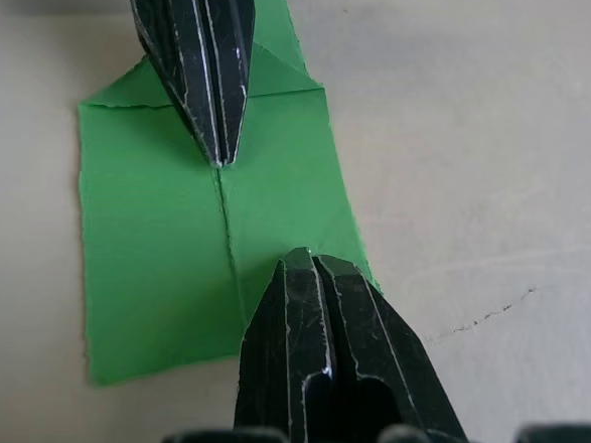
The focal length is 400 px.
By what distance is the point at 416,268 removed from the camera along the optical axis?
11.3 centimetres

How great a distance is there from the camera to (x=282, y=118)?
4.86 inches

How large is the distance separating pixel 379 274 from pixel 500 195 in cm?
5.4

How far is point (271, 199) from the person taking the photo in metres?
0.112

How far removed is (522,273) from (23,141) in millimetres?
148

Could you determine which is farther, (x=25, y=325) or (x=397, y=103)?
(x=397, y=103)

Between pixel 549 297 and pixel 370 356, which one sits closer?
pixel 370 356

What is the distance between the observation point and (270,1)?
14.3cm

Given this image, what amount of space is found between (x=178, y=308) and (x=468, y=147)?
0.350 ft

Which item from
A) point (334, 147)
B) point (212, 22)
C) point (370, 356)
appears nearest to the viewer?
point (370, 356)

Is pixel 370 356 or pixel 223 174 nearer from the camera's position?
pixel 370 356

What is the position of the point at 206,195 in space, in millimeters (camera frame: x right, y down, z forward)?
(-24, -7, 108)

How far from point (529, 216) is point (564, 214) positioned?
0.014 metres

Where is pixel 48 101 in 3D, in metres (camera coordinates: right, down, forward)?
(-0.071, -0.035, 0.110)

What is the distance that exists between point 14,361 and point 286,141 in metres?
0.088

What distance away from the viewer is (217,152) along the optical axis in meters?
0.106

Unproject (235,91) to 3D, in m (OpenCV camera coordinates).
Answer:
(-0.016, -0.035, 0.105)

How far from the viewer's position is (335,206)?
0.115 m

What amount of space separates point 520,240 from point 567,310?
0.024 meters

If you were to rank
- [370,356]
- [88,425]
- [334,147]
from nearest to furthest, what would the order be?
1. [370,356]
2. [88,425]
3. [334,147]

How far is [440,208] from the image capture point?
123 millimetres

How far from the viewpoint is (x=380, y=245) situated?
0.113 meters

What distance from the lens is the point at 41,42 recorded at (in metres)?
0.117
